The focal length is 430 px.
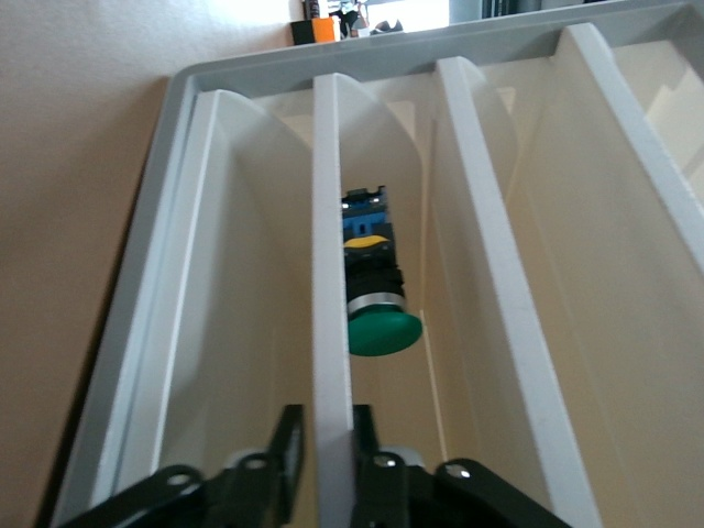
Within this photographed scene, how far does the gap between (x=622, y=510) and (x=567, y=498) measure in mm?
124

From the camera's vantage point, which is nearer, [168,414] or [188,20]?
[168,414]

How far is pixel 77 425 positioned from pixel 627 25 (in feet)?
1.038

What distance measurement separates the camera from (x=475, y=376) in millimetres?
189

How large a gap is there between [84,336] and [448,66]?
21.0 centimetres

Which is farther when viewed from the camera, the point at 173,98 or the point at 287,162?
the point at 287,162

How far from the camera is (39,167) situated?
135 mm

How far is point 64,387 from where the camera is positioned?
13.7 centimetres

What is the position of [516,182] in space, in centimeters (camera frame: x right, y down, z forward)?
(11.5, -6.2, 30.4)

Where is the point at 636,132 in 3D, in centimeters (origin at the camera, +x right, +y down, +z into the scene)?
(11.9, -5.8, 17.8)

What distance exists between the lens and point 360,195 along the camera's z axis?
21.6cm

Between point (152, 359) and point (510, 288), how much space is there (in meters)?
0.131

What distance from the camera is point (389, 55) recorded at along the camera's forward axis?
23.0cm

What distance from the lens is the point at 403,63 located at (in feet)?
0.766

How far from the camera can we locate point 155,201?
0.599 ft

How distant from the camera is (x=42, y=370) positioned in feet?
0.424

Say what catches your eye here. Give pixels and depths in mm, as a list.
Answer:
- drawer [380, 198]: 214 mm
- button [375, 289]: 180 mm

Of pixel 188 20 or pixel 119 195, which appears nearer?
pixel 119 195
